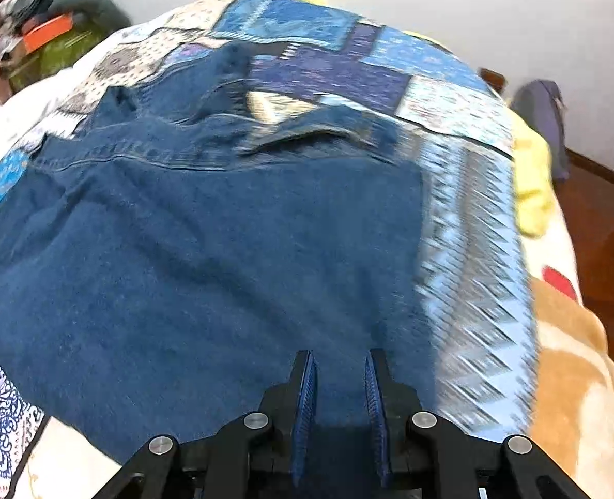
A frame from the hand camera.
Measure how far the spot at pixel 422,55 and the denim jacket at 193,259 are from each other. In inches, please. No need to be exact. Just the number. 20
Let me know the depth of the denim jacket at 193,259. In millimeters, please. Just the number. 144
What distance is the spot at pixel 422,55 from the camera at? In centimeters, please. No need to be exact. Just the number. 43
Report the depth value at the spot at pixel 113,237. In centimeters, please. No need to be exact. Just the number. 17
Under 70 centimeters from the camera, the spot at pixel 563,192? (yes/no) no
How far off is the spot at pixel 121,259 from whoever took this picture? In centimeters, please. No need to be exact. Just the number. 15
